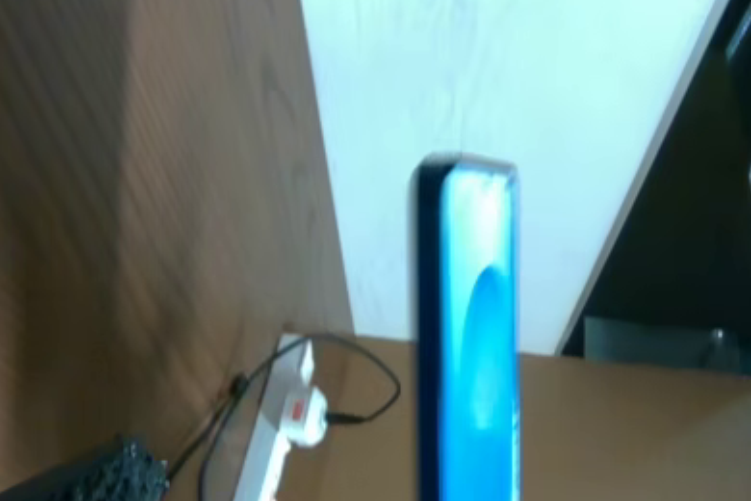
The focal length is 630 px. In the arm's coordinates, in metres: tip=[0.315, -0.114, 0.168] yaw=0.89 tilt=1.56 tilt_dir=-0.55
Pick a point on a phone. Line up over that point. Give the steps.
Phone: pixel (465, 203)
Where the gripper would land: left of the picture
Offset right in the picture ≈ 0.028 m
Offset up in the picture ≈ -0.057 m
Picture right, in the arm's axes = (cos(yaw), sin(yaw)) = (cos(0.89), sin(0.89)) = (0.629, 0.777)
Picture up, in the arm's axes = (-sin(yaw), cos(yaw)) = (-0.777, 0.629)
Move = offset right · picture right + offset up · picture up = 0.028 · (0.629, 0.777) + (-0.057) · (-0.777, 0.629) = (0.062, -0.014) m
New position = tip + move = (0.315, -0.114) + (0.062, -0.014) = (0.377, -0.128) m
Length of the move = √(0.062² + (-0.014)²) = 0.064 m
Lined up before moving (within 0.02 m)? 0.064 ≥ 0.02, so no
